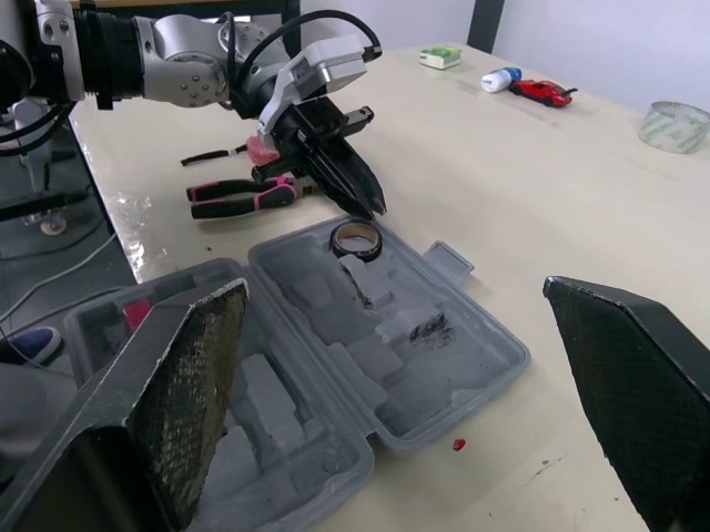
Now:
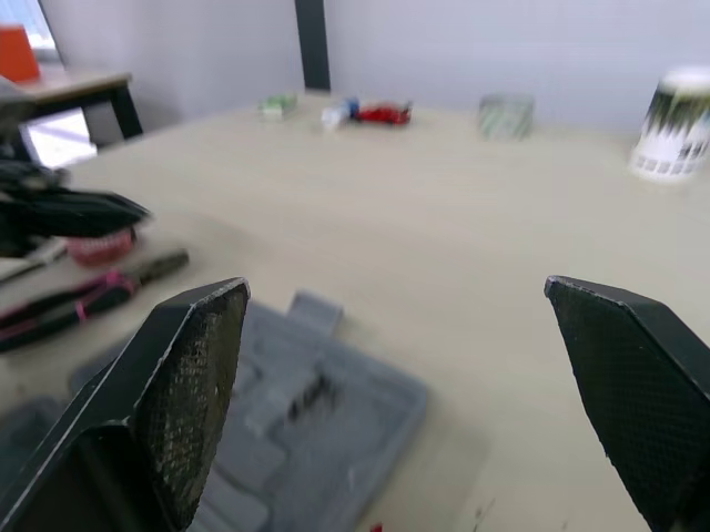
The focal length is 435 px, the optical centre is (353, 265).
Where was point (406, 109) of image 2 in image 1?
[568, 94]
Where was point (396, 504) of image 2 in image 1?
[481, 430]
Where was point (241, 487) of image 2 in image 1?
[367, 374]
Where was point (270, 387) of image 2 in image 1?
[399, 310]
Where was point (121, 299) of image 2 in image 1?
[287, 202]
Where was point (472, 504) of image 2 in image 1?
[542, 452]
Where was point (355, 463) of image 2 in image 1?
[457, 389]
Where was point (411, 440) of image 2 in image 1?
[504, 388]
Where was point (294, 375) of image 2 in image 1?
[420, 307]
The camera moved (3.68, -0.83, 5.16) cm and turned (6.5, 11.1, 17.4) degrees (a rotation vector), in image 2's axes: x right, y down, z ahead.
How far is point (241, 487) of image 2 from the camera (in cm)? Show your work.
Match in image 1: (367, 374)
Lens distortion: small
Corrected for the turn = (367, 374) rotated by (-6.5, -11.1, -17.4) degrees = (324, 432)
Disparity in x = 324 - 241 = 83 px
Pixels from centre = 324 - 353 = -29 px
Depth = (focal length · move right - pixels from centre · move ahead) / disparity = (435 · 3.68 - (-29) · 5.16) / 83 = (1600.8 - (-149.64)) / 83 = 1750.44 / 83 = 21.1 cm
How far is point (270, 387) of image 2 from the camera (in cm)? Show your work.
Match in image 1: (399, 310)
Lens distortion: small
Corrected for the turn = (399, 310) rotated by (-6.5, -11.1, -17.4) degrees = (335, 356)
Disparity in x = 335 - 270 = 65 px
Pixels from centre = 335 - 353 = -18 px
Depth = (focal length · move right - pixels from centre · move ahead) / disparity = (435 · 3.68 - (-18) · 5.16) / 65 = (1600.8 - (-92.88)) / 65 = 1693.68 / 65 = 26.1 cm
